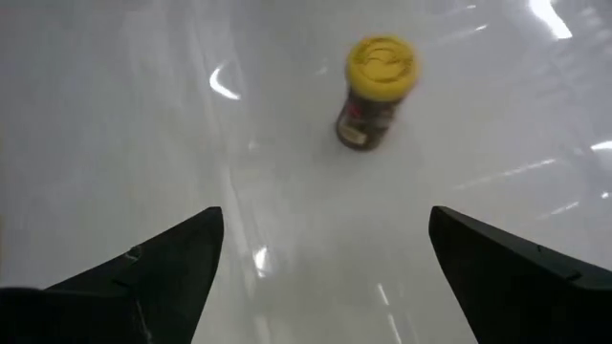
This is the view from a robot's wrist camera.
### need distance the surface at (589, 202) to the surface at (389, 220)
18.8 cm

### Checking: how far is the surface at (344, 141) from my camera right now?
29.7 cm

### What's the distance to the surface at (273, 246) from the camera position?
27.7 cm

